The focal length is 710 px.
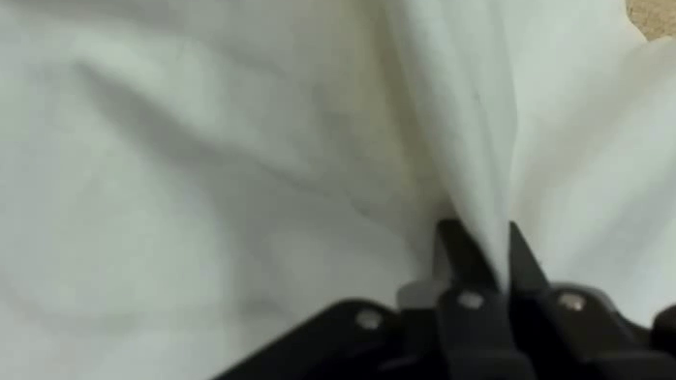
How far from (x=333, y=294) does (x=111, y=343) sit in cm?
8.3

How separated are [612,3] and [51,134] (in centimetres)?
20.9

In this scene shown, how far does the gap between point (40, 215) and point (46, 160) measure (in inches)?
0.77

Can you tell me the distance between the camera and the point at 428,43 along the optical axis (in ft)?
0.525

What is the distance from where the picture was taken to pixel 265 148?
237 millimetres

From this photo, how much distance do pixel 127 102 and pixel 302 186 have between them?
0.064 meters

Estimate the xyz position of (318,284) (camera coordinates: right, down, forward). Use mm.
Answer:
(-7, 34, 254)

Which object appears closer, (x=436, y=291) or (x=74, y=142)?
(x=436, y=291)

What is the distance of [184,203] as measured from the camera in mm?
250

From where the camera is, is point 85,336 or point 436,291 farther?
point 85,336

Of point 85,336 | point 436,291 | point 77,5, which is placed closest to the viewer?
point 436,291

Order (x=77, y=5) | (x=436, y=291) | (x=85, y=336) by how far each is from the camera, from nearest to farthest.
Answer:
(x=436, y=291), (x=77, y=5), (x=85, y=336)

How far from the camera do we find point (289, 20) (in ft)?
0.722

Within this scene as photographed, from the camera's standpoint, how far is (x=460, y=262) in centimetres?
14.4

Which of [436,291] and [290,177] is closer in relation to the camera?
[436,291]

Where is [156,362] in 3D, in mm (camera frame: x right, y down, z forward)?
(-66, 63, 262)

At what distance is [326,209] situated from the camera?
0.243 meters

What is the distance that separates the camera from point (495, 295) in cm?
12.9

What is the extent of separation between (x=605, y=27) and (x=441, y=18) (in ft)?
0.442

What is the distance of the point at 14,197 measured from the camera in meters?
0.245

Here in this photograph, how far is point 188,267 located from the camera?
0.255m

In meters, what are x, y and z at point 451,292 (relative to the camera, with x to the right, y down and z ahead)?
(0.021, 0.019, 0.128)

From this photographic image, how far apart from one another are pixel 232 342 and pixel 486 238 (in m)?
0.136
